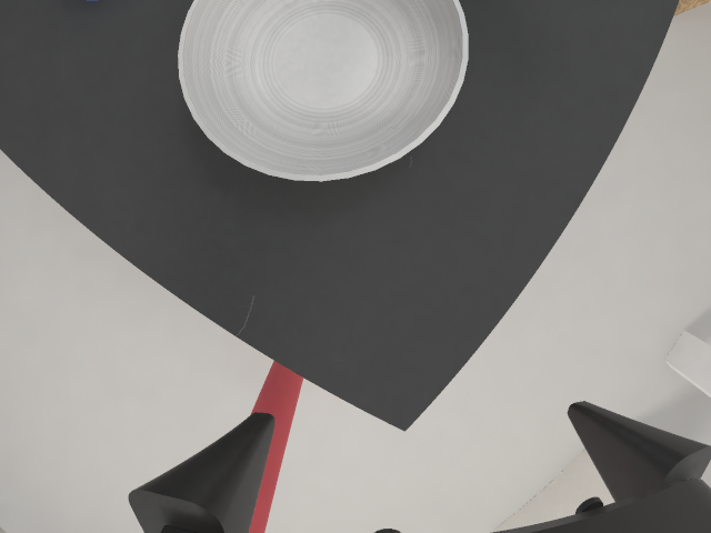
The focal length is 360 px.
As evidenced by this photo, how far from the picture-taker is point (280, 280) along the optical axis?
23.4 cm

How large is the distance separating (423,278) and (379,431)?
3.382 ft

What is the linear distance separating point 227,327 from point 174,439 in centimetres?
123.8

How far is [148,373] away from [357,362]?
44.70 inches

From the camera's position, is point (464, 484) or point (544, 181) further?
point (464, 484)

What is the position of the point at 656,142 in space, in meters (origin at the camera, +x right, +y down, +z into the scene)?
(1.000, -0.412, 0.867)

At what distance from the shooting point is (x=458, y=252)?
22.9 centimetres

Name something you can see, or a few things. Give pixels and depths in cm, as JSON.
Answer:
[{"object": "bowl", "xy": [321, 80], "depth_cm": 20.0}]

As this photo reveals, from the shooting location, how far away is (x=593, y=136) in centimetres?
20.7

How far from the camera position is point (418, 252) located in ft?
0.752

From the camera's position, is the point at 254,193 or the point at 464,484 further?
the point at 464,484

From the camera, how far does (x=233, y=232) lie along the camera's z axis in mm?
227

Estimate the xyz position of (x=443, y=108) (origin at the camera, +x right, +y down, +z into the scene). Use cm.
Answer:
(4.4, -7.8, 16.5)

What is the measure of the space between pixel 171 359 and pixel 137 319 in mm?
174

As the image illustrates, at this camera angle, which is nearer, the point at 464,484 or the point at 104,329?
the point at 104,329

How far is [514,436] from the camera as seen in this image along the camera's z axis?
1126 millimetres

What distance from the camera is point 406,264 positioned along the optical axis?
23.1 centimetres

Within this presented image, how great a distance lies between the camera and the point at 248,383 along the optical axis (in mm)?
1073
